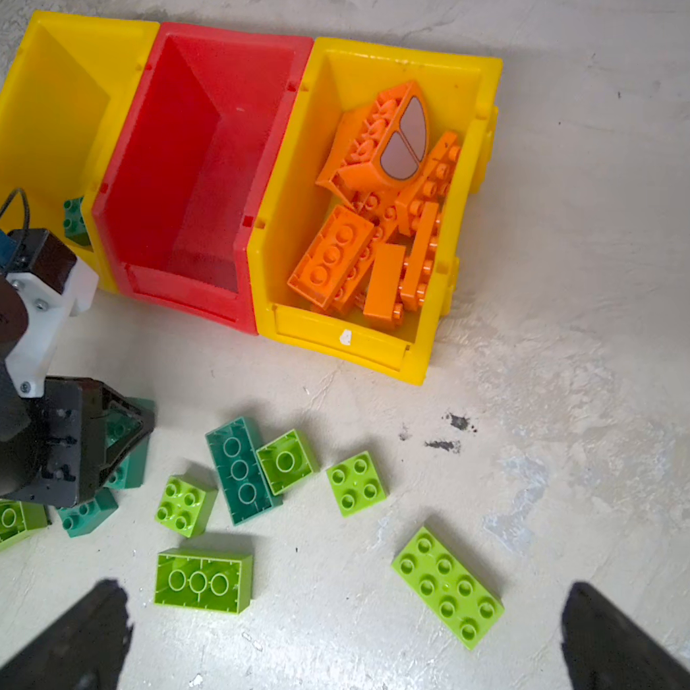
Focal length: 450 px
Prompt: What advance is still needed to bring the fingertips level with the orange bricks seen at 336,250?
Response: 24.8 centimetres

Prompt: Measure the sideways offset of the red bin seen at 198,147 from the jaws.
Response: 11.7 centimetres to the left

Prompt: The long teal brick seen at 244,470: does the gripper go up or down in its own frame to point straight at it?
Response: down

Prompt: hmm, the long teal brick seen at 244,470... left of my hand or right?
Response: left

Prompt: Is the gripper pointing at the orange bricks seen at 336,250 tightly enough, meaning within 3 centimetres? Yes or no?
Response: yes

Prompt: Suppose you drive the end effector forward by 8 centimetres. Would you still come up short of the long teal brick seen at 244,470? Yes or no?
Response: yes

